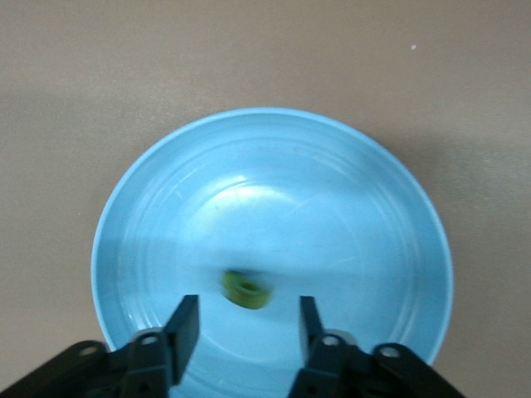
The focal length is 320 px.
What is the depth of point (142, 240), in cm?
19.3
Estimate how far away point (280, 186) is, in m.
0.19
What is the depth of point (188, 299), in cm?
15.2
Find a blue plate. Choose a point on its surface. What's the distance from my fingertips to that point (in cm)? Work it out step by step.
Where the fingertips would meet: at (247, 324), depth ~ 16.4 cm
Blue plate: at (333, 207), depth ~ 18.9 cm
Ahead = object depth - fingertip depth = 18.9 - 16.4 = 2.5 cm
Right of the fingertips ~ 4.8 cm
Down from the fingertips ~ -5.9 cm
Total distance = sqrt(ahead**2 + right**2 + down**2) = sqrt(2.5**2 + 4.8**2 + (-5.9)**2) = 8.0 cm
